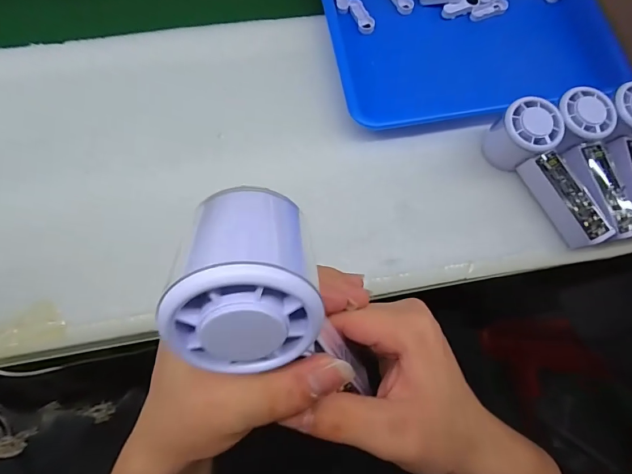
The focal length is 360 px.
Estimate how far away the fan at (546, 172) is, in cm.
36.1
